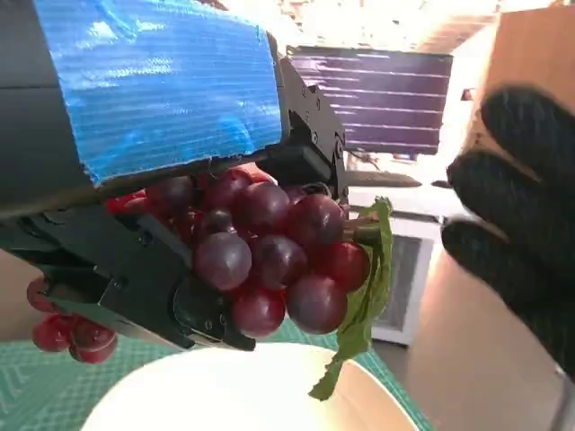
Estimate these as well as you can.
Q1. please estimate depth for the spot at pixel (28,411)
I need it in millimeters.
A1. It's about 301 millimeters away.

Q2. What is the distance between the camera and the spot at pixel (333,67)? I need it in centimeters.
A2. About 125.2 centimeters.

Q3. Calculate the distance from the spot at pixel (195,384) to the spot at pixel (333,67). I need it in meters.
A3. The distance is about 1.196 meters.

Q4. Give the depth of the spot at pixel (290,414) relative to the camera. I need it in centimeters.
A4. The camera is 31.1 centimeters from the spot at pixel (290,414).

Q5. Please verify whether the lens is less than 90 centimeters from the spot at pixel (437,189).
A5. No

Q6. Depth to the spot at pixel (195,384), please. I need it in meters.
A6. Roughly 0.297 meters.

